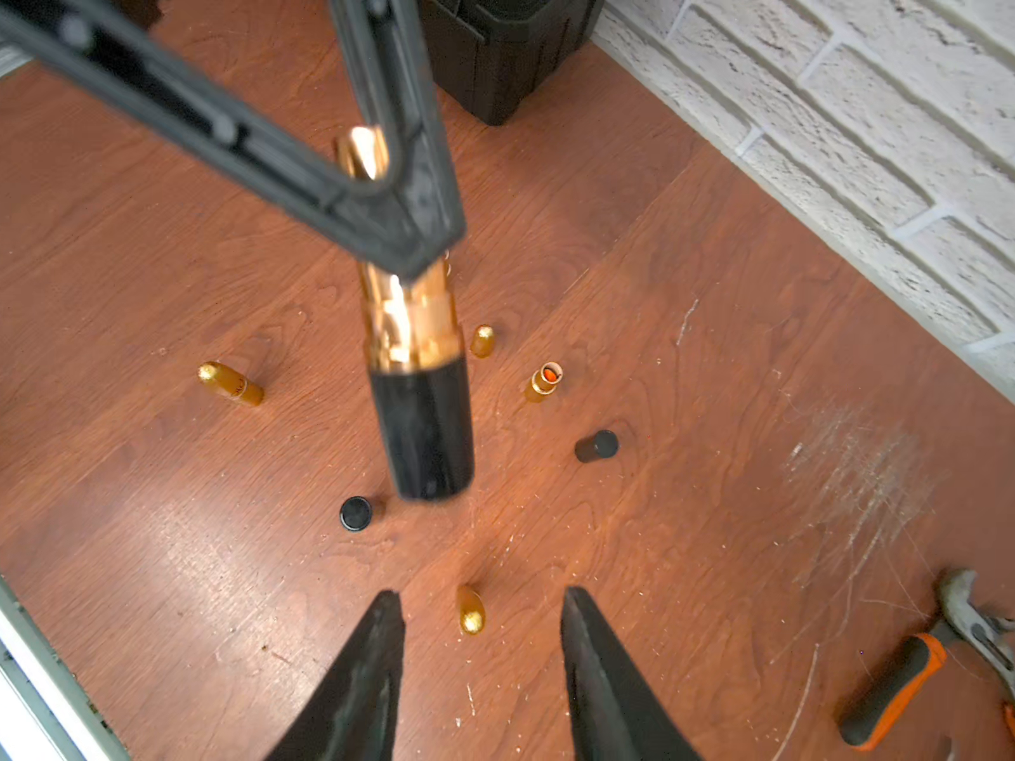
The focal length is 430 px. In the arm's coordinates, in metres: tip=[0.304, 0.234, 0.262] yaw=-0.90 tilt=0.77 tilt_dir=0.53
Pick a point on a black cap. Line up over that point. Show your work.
Black cap: pixel (358, 508)
Going straight down, the gripper lands at: (447, 544)
Error right in the image ≈ -0.058 m
Error up in the image ≈ 0.024 m
Image right, in the arm's axes = (cos(yaw), sin(yaw)) = (cos(-0.90), sin(-0.90)) = (0.622, -0.783)
Image up, in the arm's axes = (-sin(yaw), cos(yaw)) = (0.783, 0.622)
Move = error right × image right + error up × image up = -0.058 × (0.622, -0.783) + 0.024 × (0.783, 0.622) = (-0.017, 0.060) m
Goal = tip + move = (0.304, 0.234) + (-0.017, 0.060) = (0.287, 0.294) m
Length of the move = √((-0.017)² + 0.060²) = 0.062 m
Lined up before the move (within 0.02 m)? 0.062 ≥ 0.02, so no
